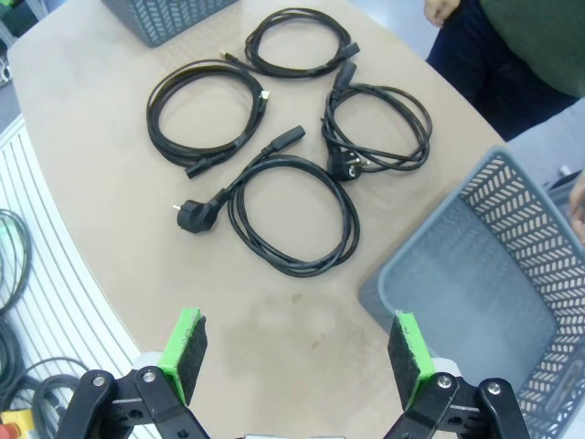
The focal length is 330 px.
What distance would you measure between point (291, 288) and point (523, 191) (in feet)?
0.981

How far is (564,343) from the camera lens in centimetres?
33.9

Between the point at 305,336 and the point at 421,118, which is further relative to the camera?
the point at 421,118

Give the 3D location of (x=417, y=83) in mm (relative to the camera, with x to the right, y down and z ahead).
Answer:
(196, -226, 466)

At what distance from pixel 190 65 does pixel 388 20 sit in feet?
5.330

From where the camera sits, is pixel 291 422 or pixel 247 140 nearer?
pixel 291 422

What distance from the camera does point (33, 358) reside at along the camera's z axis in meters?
0.466

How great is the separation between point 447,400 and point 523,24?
2.165 ft

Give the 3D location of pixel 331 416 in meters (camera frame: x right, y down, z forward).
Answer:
(0.045, 0.226, 0.350)

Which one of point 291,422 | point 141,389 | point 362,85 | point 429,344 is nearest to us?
point 141,389

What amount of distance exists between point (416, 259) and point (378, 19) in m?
1.735

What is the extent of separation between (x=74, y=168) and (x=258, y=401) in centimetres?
40.7

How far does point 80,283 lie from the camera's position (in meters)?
0.510

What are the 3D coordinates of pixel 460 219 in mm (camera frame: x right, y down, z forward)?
(226, -9, 411)

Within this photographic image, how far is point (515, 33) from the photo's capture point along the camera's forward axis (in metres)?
0.462

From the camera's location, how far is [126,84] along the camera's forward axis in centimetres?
44.6

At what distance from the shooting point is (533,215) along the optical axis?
0.325 meters

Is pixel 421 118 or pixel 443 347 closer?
pixel 443 347

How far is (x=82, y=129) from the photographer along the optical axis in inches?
16.74

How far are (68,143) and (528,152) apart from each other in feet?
6.308

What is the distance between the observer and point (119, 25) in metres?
0.481

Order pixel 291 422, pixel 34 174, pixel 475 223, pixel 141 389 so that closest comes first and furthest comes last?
pixel 141 389
pixel 291 422
pixel 475 223
pixel 34 174

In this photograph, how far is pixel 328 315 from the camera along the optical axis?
38.0cm
